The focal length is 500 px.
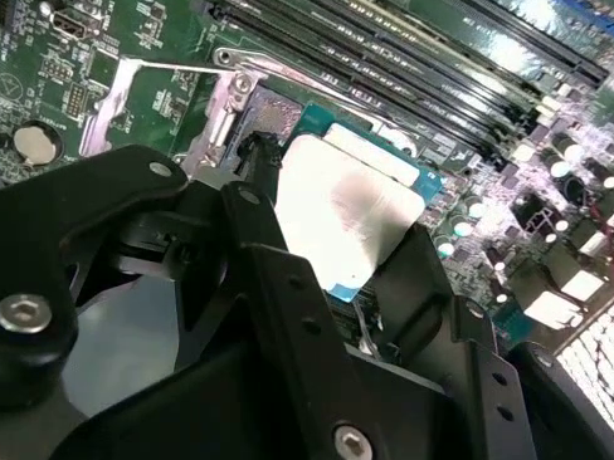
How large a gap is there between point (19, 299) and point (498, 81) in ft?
0.690

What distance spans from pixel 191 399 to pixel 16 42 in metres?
0.217

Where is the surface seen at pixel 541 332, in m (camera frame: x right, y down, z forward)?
(0.127, 0.056, 0.270)

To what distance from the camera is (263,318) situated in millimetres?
80

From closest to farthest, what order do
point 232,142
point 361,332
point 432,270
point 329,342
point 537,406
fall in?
1. point 329,342
2. point 537,406
3. point 432,270
4. point 232,142
5. point 361,332

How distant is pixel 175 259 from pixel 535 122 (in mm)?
173

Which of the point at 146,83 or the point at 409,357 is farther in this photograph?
the point at 146,83

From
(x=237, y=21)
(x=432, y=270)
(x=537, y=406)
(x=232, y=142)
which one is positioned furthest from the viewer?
(x=232, y=142)

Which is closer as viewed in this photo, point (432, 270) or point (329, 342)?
point (329, 342)

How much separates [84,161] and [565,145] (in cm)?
21.2

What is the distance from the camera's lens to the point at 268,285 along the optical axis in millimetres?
84

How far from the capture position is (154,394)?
0.066 m

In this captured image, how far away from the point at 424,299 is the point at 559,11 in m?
0.149

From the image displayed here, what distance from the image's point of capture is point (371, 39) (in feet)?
0.692

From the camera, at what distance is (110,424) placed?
60 mm

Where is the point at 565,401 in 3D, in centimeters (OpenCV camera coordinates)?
(5.4, 3.6, 10.4)

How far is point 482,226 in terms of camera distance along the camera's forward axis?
0.260 m

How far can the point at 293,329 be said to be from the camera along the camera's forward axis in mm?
77

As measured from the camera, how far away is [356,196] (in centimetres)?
14.8

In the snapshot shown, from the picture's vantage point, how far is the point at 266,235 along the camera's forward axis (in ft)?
0.335

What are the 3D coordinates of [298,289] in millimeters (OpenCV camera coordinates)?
(-1, 11, 88)

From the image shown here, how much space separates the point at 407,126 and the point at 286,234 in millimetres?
106
